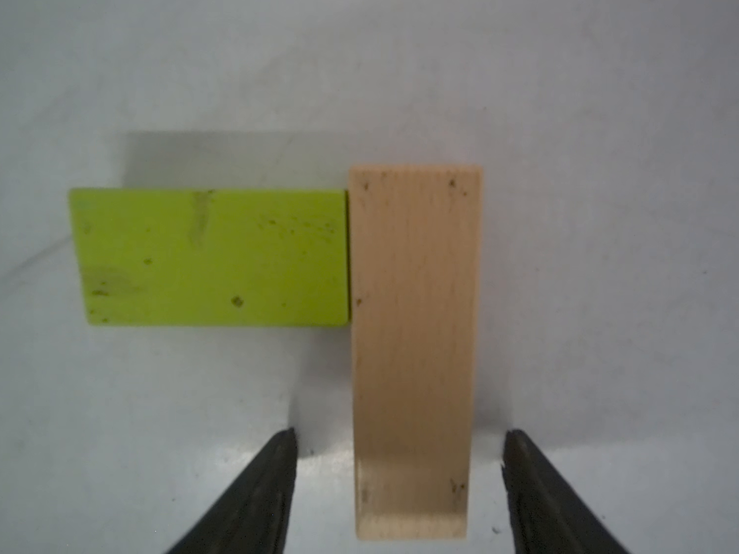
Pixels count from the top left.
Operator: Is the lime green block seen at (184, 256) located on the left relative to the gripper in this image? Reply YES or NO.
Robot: YES.
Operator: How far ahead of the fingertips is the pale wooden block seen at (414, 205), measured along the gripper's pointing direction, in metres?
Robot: 0.006 metres.
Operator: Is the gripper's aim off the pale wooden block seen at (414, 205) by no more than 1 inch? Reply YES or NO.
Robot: NO.
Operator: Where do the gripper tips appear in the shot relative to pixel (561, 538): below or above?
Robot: Above.
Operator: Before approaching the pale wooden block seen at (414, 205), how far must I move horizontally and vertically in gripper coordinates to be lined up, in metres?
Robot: Right by 0.002 metres, up by 0.066 metres.
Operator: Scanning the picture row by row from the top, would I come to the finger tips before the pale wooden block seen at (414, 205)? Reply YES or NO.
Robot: NO.
